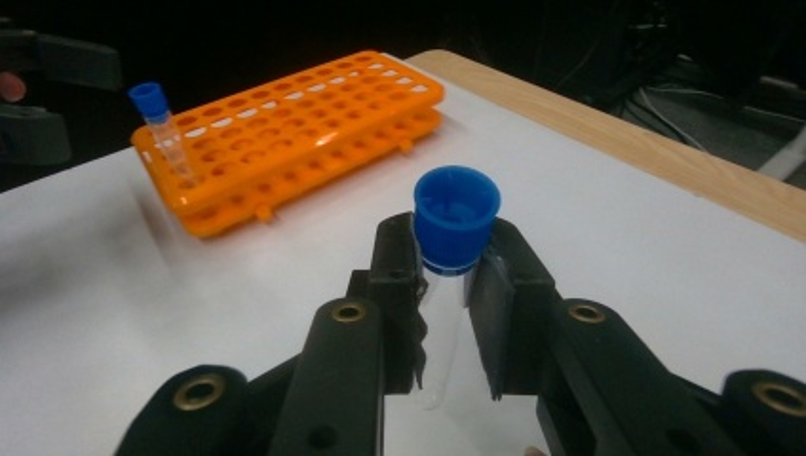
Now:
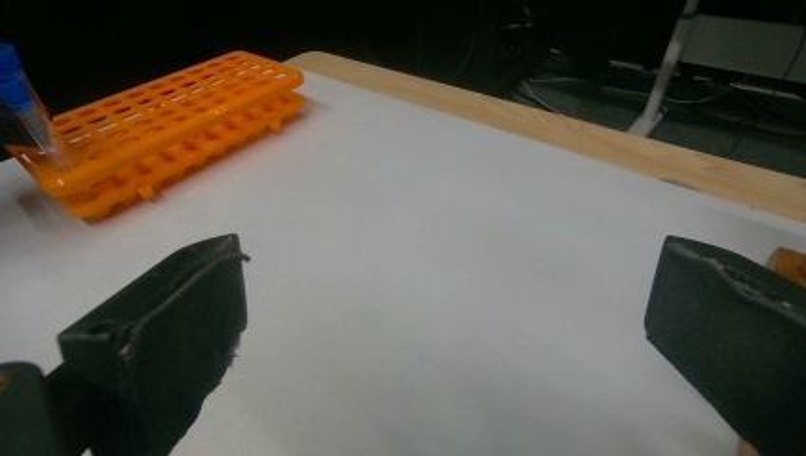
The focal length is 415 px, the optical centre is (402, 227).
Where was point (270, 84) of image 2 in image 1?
[409, 99]
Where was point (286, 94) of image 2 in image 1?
[423, 111]
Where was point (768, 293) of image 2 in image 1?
on the gripper
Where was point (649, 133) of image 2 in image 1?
[796, 170]
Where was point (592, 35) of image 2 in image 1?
[741, 44]
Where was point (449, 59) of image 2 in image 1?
[564, 59]
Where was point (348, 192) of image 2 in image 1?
hidden
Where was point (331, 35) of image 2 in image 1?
[440, 21]
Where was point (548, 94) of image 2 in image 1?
[669, 106]
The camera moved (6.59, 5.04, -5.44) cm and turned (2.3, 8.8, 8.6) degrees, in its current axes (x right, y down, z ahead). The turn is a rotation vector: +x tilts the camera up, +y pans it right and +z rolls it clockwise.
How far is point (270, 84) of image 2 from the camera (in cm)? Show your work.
In image 1: (409, 99)
Lens distortion: small
Without the rotation = (409, 99) rotated by (-2.3, -8.8, -8.6) degrees = (327, 121)
Shift in x = 327 − 270 = 57 px
Pixels from centre = 327 − 402 = -75 px
Depth = (focal length × move right − pixels from centre × move ahead) / shift = (415 × 6.59 − (-75) × (-5.44)) / 57 = (2734.85 − 408) / 57 = 2326.85 / 57 = 40.8 cm
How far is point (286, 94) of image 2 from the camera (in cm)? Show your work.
In image 1: (423, 111)
Lens distortion: small
Without the rotation = (423, 111) rotated by (-2.3, -8.8, -8.6) degrees = (343, 131)
Shift in x = 343 − 286 = 57 px
Pixels from centre = 343 − 402 = -59 px
Depth = (focal length × move right − pixels from centre × move ahead) / shift = (415 × 6.59 − (-59) × (-5.44)) / 57 = (2734.85 − 320.96) / 57 = 2413.89 / 57 = 42.3 cm
